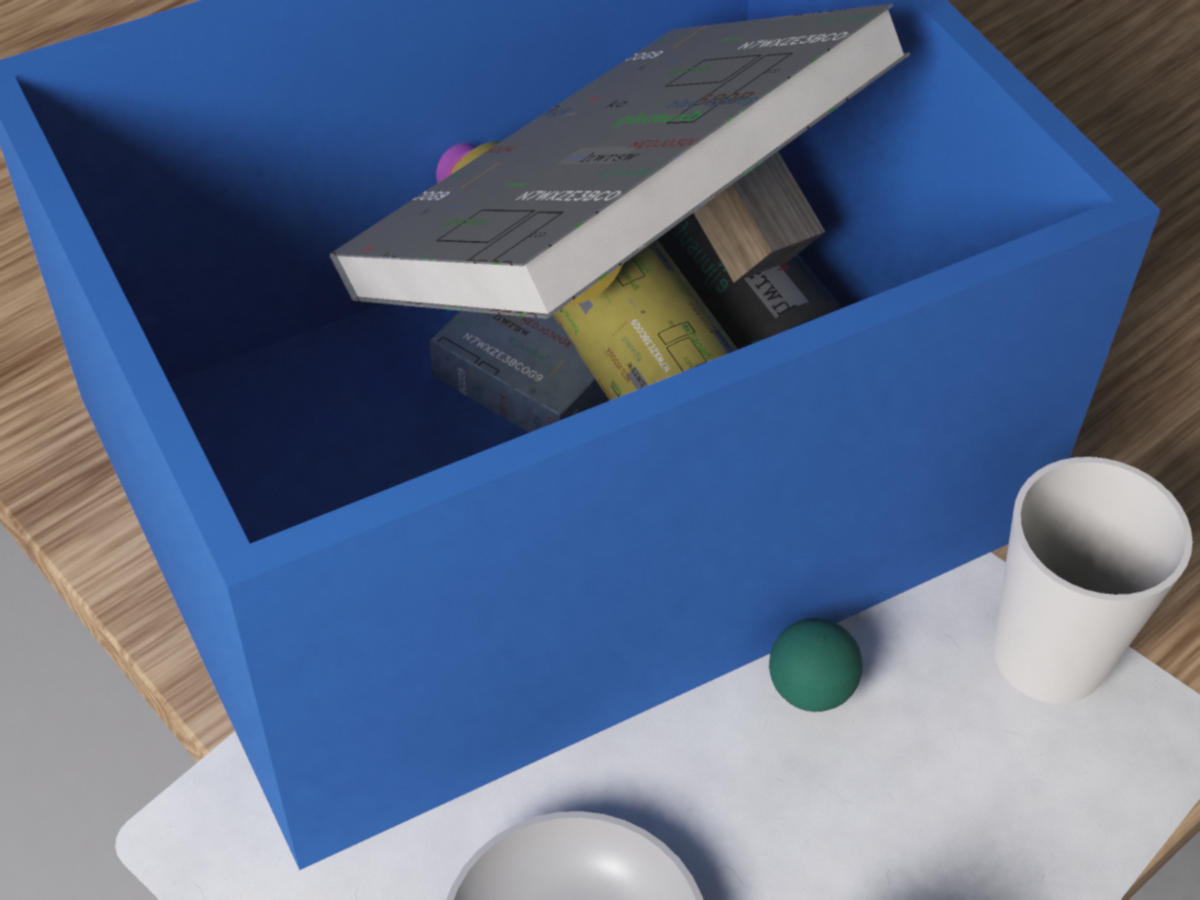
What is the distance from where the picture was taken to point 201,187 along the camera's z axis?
2.822ft

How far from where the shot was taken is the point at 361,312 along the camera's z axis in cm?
97.9

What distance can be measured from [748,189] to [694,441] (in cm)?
23.4

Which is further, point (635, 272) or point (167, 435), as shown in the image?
point (635, 272)

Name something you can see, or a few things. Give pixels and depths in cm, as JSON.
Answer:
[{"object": "cup", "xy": [1090, 549], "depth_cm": 83.3}, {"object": "book", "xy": [617, 164], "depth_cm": 73.0}]

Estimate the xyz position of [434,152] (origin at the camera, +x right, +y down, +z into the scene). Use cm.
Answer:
(-8.4, -15.2, 91.9)

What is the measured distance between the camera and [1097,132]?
3.564 ft

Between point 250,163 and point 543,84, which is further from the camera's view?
point 543,84

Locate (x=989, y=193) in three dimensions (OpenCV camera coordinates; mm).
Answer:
(176, -116, 812)

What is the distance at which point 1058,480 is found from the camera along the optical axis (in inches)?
31.53

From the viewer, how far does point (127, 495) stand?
89.5 cm

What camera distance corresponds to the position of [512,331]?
93.3cm

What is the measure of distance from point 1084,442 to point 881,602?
154 millimetres

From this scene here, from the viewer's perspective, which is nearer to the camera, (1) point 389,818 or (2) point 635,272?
(1) point 389,818

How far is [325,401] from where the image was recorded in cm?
93.9

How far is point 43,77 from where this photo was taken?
0.773 m

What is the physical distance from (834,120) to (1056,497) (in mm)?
233

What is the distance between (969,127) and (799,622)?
23.6 centimetres
